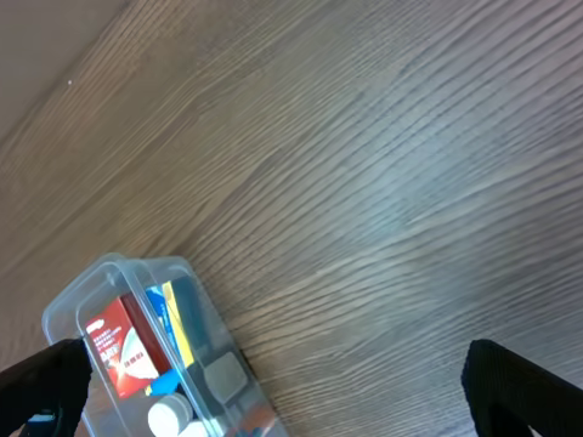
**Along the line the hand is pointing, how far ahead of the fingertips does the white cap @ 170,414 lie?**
5.6 inches

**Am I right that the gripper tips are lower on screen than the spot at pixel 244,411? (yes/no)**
no

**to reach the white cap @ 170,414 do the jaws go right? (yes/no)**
no

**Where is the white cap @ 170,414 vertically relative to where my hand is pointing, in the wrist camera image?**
down by 7.7 inches

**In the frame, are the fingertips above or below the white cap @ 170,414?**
above

